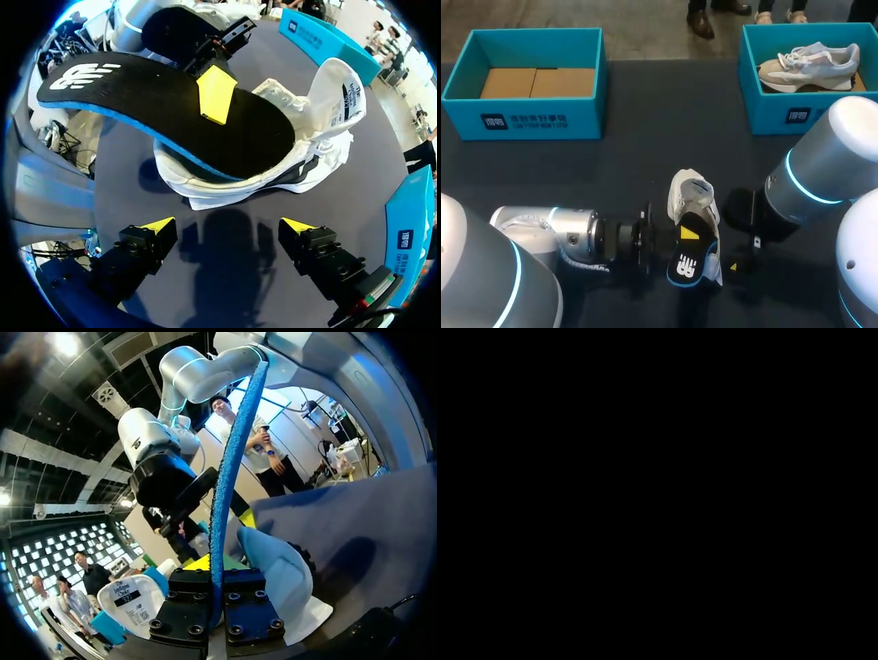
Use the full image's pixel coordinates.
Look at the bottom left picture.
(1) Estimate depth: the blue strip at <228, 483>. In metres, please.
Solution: 0.065 metres
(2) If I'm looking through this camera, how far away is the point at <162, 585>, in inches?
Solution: 21.3 inches
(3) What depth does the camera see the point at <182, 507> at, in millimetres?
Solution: 204 millimetres
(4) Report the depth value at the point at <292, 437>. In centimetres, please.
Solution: 206.3 centimetres
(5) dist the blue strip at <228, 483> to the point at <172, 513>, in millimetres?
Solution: 162 millimetres
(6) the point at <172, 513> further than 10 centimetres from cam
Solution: yes
